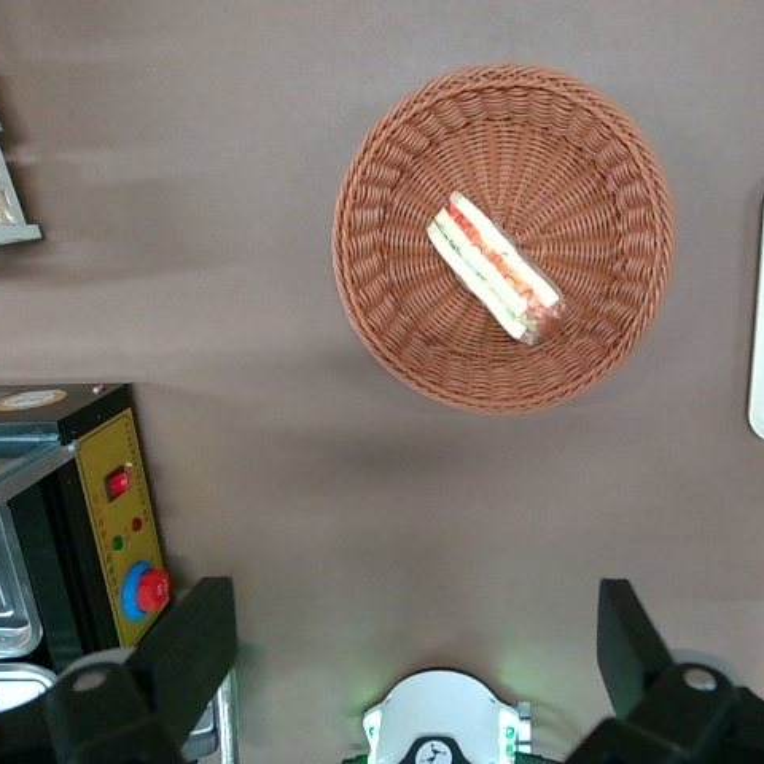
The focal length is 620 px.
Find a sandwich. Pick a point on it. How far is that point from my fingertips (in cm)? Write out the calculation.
Where the fingertips would meet: pixel (421, 588), depth ≈ 16.3 cm
Sandwich: pixel (497, 268), depth ≈ 49.4 cm
Forward = object depth − fingertip depth = 49.4 − 16.3 = 33.1 cm
Right of the fingertips ≈ 3.6 cm
Down from the fingertips ≈ -15.0 cm
Straight-line distance = √(forward² + right² + down²) = √(33.1² + 3.6² + (-15.0)²) = 36.5 cm
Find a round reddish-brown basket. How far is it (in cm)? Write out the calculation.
Position in the image: (385, 303)
Opposite edges: (502, 66), (502, 411)
Size in the image = 411 − 66 = 345 px
True size ≈ 28.9 cm
Depth = focal length × true size / size in the image = 620 × 28.9 / 345 = 51.9 cm
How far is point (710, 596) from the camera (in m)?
0.692
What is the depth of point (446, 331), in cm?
59.5
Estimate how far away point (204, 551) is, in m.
0.686
